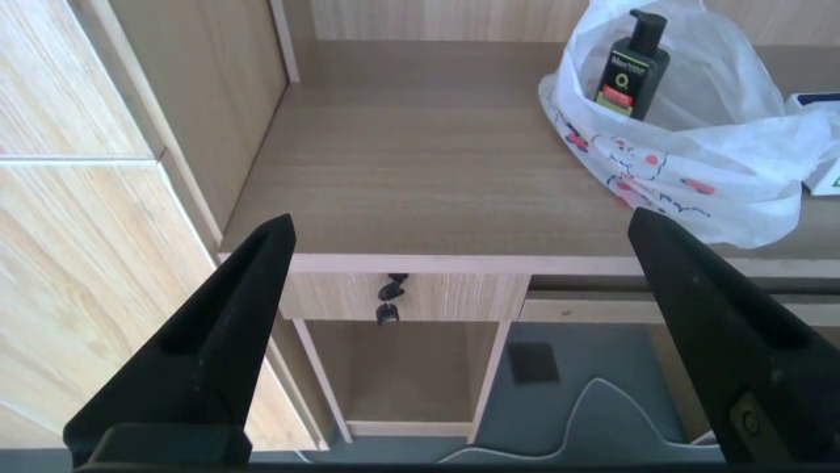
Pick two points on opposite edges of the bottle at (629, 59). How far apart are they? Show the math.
Physical size ≈ 6.6 cm
Edges: (611, 51), (662, 74)
Apparent size = sqrt((662 - 611)^2 + (74 - 51)^2) = 56 px
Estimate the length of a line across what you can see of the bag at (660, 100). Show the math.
Physical size ≈ 27.6 cm
Edges: (568, 43), (799, 185)
Apparent size = sqrt((799 - 568)^2 + (185 - 43)^2) = 271 px
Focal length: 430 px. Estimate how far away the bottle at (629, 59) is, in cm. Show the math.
Distance from the camera = focal length * physical size / apparent size = 430 * 6.6 / 56 = 50.7 cm
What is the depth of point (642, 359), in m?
1.131
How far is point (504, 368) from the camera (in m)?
1.113
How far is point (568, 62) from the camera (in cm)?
49.8
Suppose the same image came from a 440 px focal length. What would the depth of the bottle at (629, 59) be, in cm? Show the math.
Distance from the camera = focal length * physical size / apparent size = 440 * 6.6 / 56 = 51.9 cm
